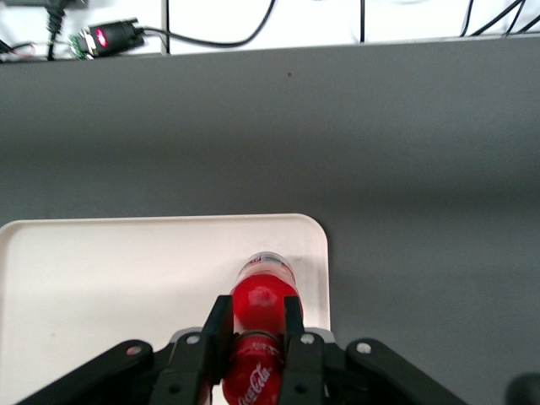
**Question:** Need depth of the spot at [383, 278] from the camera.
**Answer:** 0.352 m

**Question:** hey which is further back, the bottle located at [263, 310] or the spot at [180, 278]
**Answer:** The spot at [180, 278]

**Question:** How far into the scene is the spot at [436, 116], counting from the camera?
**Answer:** 0.368 m

